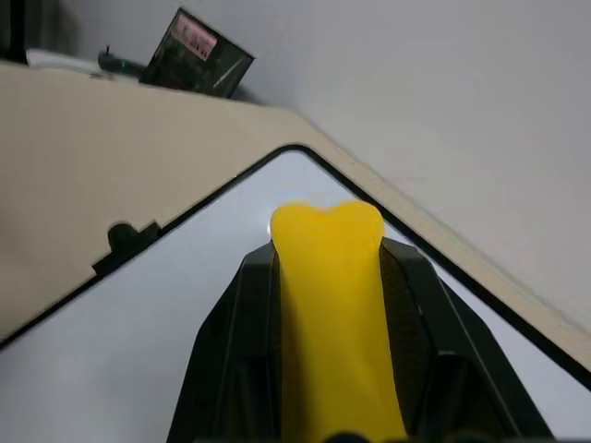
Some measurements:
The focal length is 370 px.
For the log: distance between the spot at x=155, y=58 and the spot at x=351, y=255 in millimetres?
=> 1056 millimeters
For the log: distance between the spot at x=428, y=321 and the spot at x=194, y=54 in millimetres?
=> 976 millimeters
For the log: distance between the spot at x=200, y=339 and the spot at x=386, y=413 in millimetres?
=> 43 millimeters
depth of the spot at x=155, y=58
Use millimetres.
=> 972 millimeters
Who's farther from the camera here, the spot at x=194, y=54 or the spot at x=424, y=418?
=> the spot at x=194, y=54
